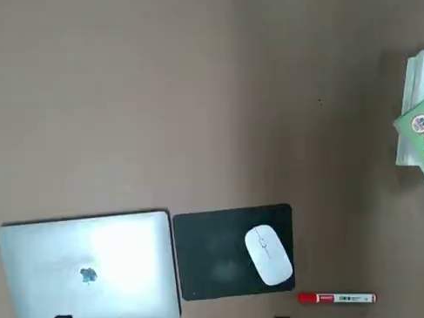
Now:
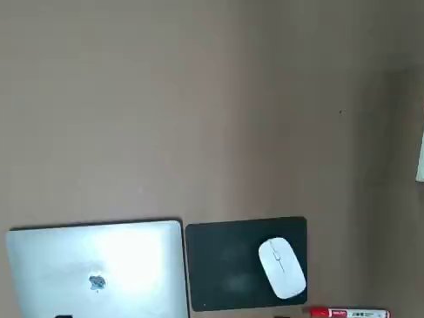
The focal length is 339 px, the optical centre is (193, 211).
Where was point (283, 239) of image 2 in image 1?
[268, 226]
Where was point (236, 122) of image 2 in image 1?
[218, 113]
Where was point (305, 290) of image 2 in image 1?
[292, 276]
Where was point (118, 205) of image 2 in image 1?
[107, 198]
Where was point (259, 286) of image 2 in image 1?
[247, 273]
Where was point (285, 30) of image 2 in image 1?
[262, 22]
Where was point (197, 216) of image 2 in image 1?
[184, 206]
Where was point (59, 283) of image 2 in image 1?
[51, 277]
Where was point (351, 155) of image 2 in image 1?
[332, 142]
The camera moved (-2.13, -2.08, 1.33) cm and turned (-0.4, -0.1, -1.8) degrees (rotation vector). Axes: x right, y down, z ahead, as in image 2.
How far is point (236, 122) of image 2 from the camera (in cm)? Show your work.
Match in image 1: (218, 113)
Lens distortion: small
Corrected for the turn = (218, 113) rotated by (0.4, 0.1, 1.8) degrees = (222, 111)
Shift in x = 222 - 236 = -14 px
Pixels from centre = 222 - 193 = 29 px
Depth = (focal length * move right - pixels from centre * move ahead) / shift = (339 * (-2.13) - 29 * 1.33) / (-14) = (-722.07 - 38.57) / (-14) = -760.64 / (-14) = 54.3 cm
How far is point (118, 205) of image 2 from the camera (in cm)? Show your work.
Match in image 1: (107, 198)
Lens distortion: small
Corrected for the turn = (107, 198) rotated by (0.4, 0.1, 1.8) degrees = (108, 193)
Shift in y = 193 - 205 = -12 px
Pixels from centre = 193 - 211 = -18 px
Depth = (focal length * move down - pixels from centre * move ahead) / shift = (339 * (-2.08) - (-18) * 1.33) / (-12) = (-705.12 - (-23.94)) / (-12) = -681.18 / (-12) = 56.8 cm
